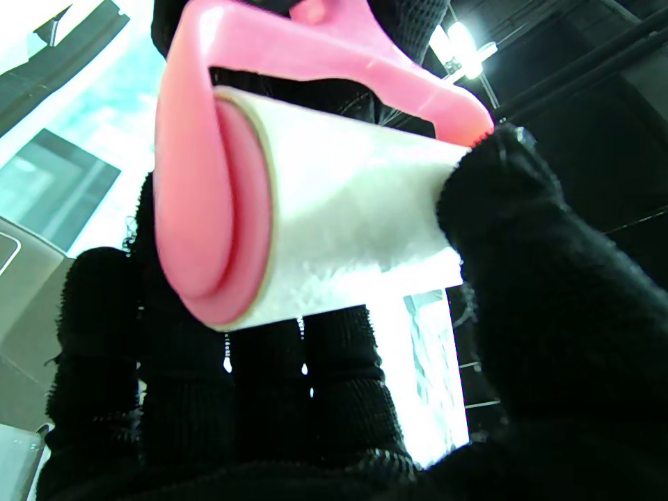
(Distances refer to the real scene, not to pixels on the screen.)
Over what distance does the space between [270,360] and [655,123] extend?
342.7 cm

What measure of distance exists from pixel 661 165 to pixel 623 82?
0.69 metres

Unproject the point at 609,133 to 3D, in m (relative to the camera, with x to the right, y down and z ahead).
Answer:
(1.900, -0.812, 2.843)

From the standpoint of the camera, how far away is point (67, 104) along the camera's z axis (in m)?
0.59

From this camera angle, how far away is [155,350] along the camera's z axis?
0.09 metres

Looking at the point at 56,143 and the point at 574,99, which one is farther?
the point at 574,99

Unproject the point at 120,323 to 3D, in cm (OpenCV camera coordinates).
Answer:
(-5.4, 1.9, 9.1)

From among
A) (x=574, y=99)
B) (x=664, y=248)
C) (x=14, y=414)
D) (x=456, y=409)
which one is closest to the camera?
(x=14, y=414)

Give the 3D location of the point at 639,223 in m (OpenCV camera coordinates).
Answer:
(1.937, -0.170, 2.629)

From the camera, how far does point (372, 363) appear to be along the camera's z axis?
117 millimetres

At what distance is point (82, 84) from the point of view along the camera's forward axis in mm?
625

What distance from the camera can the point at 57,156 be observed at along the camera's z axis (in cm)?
53.1

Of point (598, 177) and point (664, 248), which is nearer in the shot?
point (664, 248)

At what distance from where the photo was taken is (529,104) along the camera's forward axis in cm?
299.8

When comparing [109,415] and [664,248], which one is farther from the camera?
[664,248]

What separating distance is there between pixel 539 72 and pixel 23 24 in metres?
3.58

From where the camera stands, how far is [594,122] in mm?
2924

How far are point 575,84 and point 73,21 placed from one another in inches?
126.61

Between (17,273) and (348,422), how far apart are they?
1.639ft

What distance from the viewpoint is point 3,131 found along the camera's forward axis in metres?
0.49

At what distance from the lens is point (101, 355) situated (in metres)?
0.09

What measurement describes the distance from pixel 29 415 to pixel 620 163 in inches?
131.93

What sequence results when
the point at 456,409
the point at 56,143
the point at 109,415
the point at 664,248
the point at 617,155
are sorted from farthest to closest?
the point at 617,155 → the point at 664,248 → the point at 456,409 → the point at 56,143 → the point at 109,415
